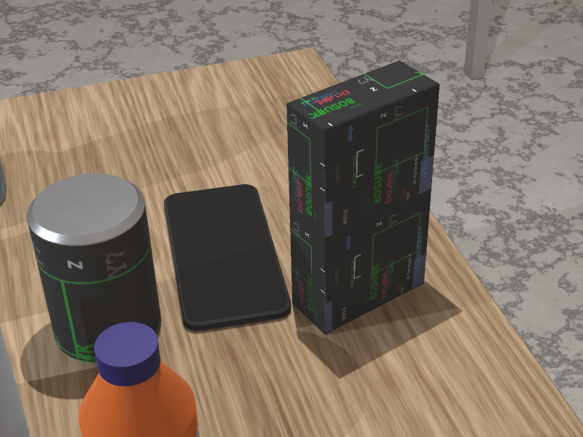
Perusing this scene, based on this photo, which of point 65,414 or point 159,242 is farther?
point 159,242

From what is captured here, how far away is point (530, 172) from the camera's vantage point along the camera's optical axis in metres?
2.042

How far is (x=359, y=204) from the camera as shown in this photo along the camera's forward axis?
63.1 centimetres

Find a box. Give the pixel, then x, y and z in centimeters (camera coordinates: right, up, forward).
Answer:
(360,191), at (4.4, 1.7, 62.6)

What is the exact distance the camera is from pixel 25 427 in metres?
0.602

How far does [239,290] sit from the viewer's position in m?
0.707

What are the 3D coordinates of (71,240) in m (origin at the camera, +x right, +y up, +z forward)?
(-0.133, -0.013, 0.596)

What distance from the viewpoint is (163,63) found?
2448mm

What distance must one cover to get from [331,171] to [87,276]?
16.4 centimetres

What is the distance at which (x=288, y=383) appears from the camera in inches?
25.40

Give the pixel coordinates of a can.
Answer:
(93, 259)

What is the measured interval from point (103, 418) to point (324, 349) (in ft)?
0.745

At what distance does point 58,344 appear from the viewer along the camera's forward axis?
26.28 inches

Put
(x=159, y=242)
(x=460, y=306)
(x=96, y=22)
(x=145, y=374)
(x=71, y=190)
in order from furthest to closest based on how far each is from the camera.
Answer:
(x=96, y=22) > (x=159, y=242) > (x=460, y=306) > (x=71, y=190) > (x=145, y=374)

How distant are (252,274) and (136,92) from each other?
1.003ft

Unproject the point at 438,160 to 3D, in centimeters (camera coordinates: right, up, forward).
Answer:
(31.0, 12.2, 208.3)

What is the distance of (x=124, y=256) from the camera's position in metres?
0.614

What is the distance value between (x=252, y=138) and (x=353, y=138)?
0.966ft
